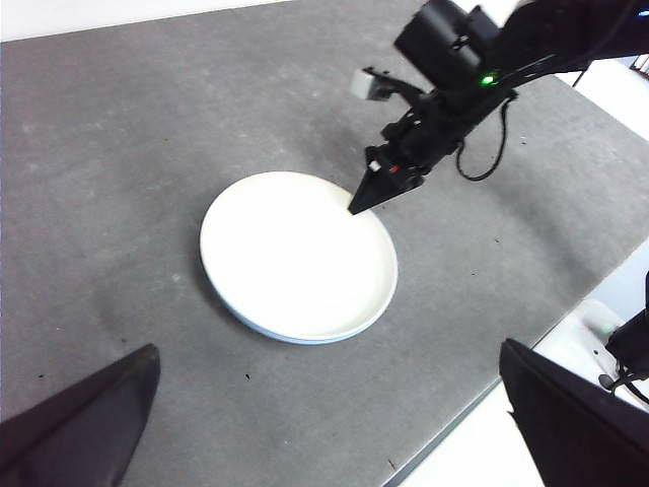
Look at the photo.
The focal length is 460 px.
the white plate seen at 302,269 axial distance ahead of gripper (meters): 0.363
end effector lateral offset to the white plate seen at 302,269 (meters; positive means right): -0.034
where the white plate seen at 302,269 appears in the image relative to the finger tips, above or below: above
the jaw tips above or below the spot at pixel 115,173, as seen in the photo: below
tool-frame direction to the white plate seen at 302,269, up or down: down
